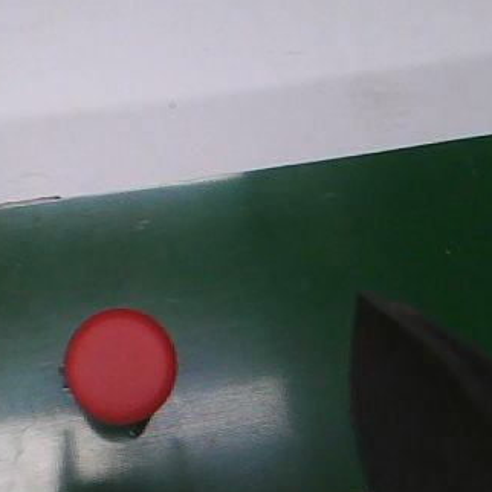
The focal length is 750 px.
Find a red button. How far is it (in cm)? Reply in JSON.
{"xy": [121, 362], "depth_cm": 26.5}
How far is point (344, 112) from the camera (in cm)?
44.6
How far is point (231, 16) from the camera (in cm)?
46.4
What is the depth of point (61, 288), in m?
0.333
